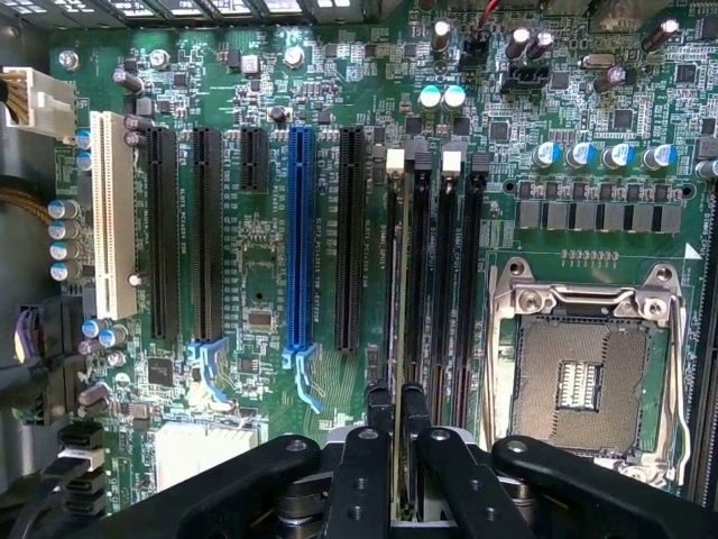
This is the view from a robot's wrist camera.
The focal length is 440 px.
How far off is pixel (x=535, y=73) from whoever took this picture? 6.5 inches.
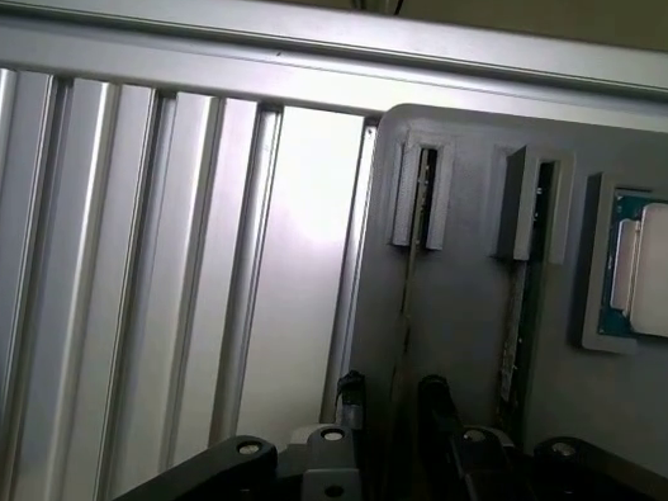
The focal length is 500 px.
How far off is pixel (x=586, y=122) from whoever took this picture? 6.8 inches.
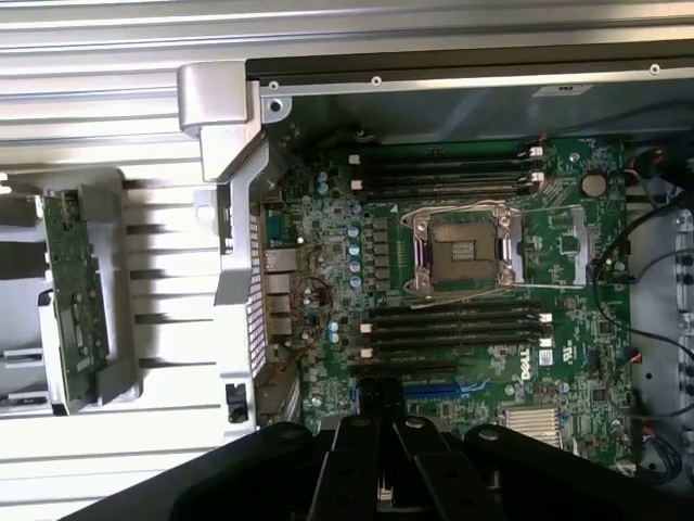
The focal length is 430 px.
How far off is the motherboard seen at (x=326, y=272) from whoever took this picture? 14.1 inches.
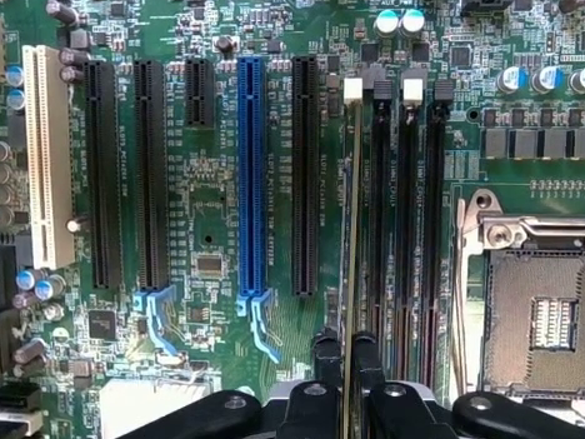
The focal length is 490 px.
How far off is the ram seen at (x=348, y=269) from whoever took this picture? 7.5 inches.
